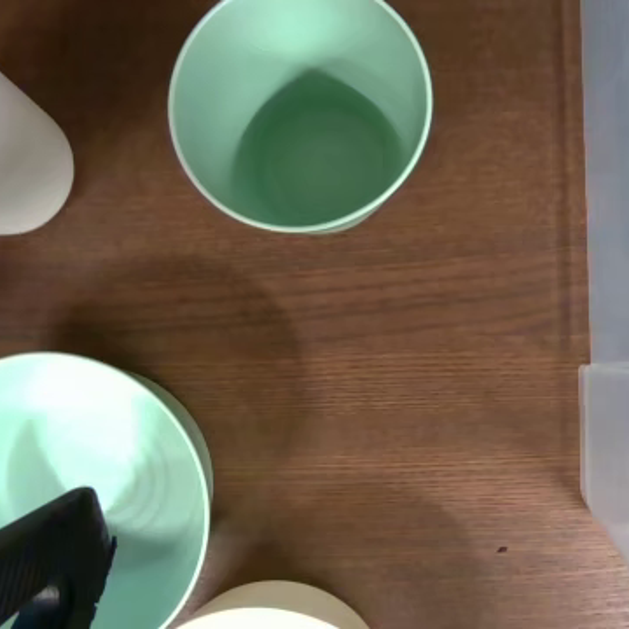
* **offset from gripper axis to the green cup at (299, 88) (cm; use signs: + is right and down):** -3.4, -5.4
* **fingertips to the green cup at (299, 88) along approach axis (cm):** 17.6
